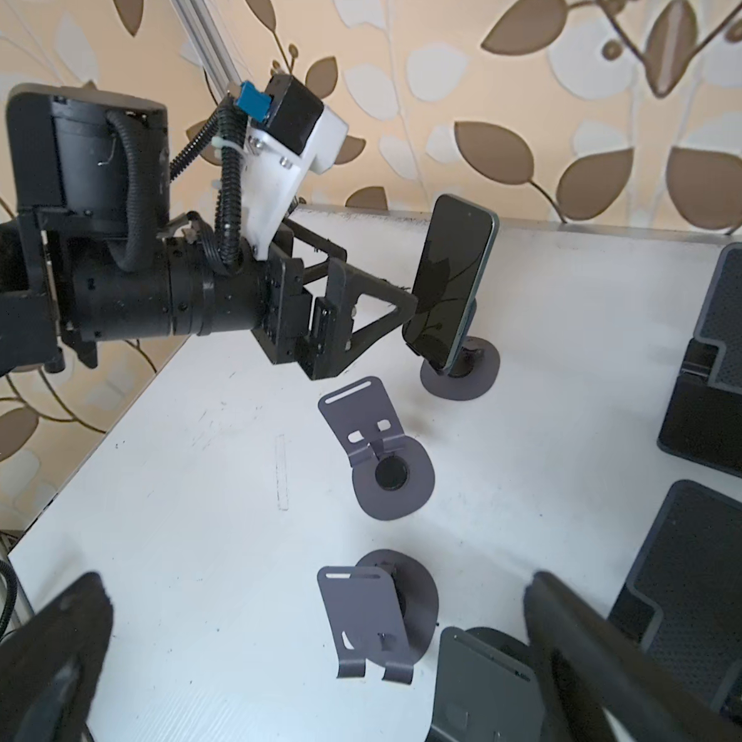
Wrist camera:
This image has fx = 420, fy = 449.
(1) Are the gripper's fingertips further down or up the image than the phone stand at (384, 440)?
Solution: Down.
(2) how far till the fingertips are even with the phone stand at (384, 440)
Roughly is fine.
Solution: Approximately 260 millimetres.
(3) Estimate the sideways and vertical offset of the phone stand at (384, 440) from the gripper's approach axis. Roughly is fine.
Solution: 67 millimetres to the right and 160 millimetres down.
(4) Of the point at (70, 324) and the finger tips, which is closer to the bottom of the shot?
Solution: The finger tips.
